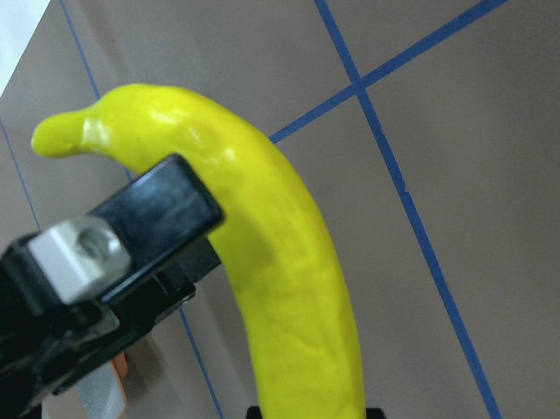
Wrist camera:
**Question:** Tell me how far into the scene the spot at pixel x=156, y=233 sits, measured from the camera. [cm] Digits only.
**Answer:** 11.2

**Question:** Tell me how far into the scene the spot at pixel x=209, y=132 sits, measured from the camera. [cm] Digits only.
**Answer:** 12.4

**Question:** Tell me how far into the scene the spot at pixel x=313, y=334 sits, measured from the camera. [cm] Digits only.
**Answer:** 12.5

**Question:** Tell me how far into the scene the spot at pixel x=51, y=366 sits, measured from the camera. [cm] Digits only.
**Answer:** 12.3

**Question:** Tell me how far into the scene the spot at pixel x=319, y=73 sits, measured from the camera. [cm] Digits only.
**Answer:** 39.2

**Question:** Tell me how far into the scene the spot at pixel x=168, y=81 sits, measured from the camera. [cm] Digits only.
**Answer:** 52.7

